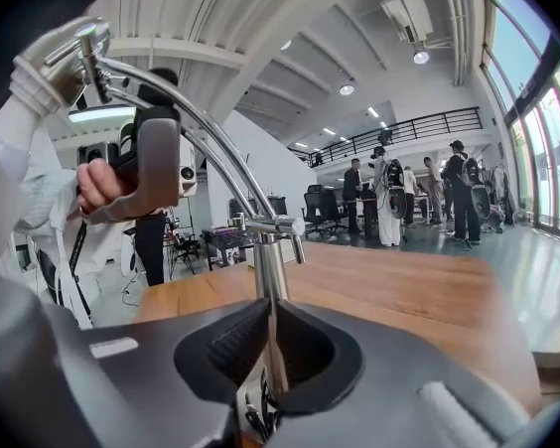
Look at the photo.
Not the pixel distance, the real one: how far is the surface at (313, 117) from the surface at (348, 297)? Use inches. 328.4 in.
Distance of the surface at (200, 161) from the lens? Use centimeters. 386.8 cm.
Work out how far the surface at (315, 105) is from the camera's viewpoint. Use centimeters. 625.9 cm.
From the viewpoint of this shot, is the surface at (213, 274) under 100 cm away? Yes.
